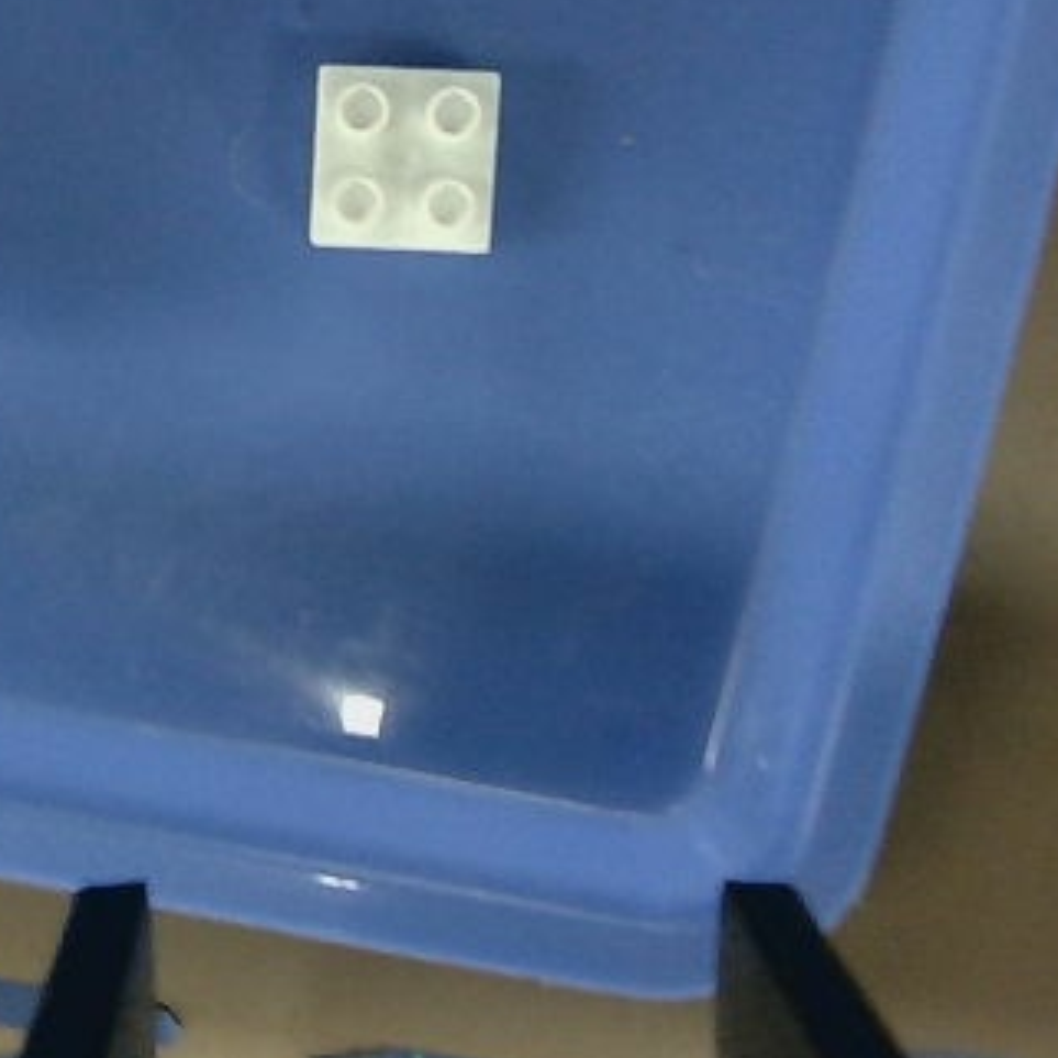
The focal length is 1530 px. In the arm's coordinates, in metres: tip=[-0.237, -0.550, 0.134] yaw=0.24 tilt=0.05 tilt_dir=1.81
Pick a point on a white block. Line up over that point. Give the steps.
White block: at (403, 133)
Spot straight below the gripper: (398, 649)
Error right in the picture ~ 0.002 m
Error up in the picture ~ 0.098 m
Picture right, in the arm's axes = (cos(yaw), sin(yaw)) = (cos(0.24), sin(0.24)) = (0.971, 0.238)
Picture up, in the arm's axes = (-sin(yaw), cos(yaw)) = (-0.238, 0.971)
Move = error right * picture right + error up * picture up = 0.002 * (0.971, 0.238) + 0.098 * (-0.238, 0.971) = (-0.021, 0.096) m
Target = tip + move = (-0.237, -0.550) + (-0.021, 0.096) = (-0.258, -0.454) m
Length of the move = sqrt((-0.021)**2 + 0.096**2) = 0.098 m
Lined up to begin with (within 0.02 m)? 0.098 >= 0.02, so no
